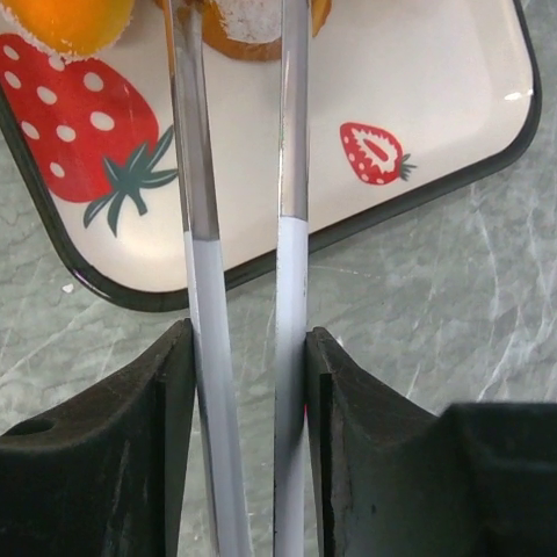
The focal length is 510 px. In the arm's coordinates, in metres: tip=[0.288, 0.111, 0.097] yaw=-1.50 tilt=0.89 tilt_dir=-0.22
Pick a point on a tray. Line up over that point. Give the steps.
Tray: at (422, 70)
Where the gripper would land: (254, 339)
Error right in the image ≈ 0.120 m
Error up in the image ≈ 0.124 m
Image right, in the arm's axes = (cos(yaw), sin(yaw)) = (cos(-1.50), sin(-1.50)) = (0.071, -0.997)
Image up, in the arm's axes = (-sin(yaw), cos(yaw)) = (0.997, 0.071)
Move = error right × image right + error up × image up = 0.120 × (0.071, -0.997) + 0.124 × (0.997, 0.071) = (0.132, -0.111) m
Target = tip + move = (0.288, 0.111) + (0.132, -0.111) = (0.420, 0.000) m
Distance to move = √(0.132² + (-0.111)²) = 0.172 m
Lined up before moving (within 0.02 m)? 0.172 ≥ 0.02, so no
